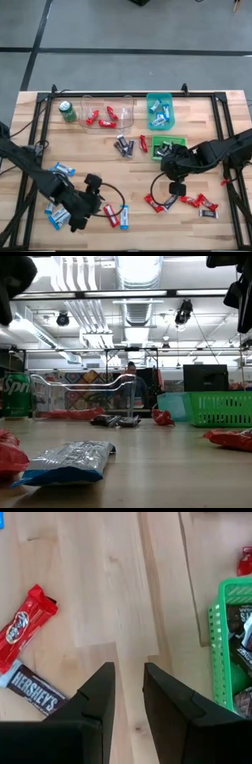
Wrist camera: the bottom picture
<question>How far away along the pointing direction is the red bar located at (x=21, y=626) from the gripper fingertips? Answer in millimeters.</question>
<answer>122 mm</answer>
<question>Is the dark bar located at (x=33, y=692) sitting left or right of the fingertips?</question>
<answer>left</answer>
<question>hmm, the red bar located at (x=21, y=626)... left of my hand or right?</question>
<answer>left</answer>
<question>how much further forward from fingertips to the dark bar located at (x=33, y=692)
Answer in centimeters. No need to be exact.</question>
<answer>10 cm</answer>
